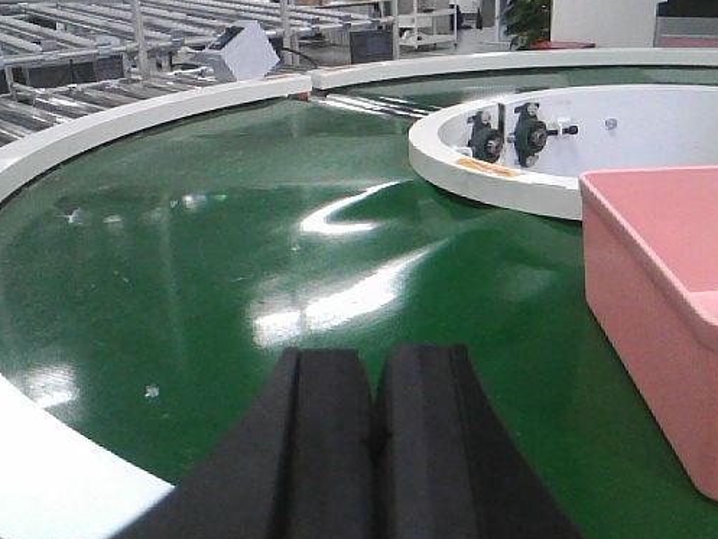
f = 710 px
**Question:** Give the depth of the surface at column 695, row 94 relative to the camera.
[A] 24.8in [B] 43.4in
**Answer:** B

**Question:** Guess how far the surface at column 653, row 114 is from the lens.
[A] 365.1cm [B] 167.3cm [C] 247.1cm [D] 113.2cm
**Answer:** D

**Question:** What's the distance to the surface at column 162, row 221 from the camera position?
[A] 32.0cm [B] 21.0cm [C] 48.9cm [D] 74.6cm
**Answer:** D

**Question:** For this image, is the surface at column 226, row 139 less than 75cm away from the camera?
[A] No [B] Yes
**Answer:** A

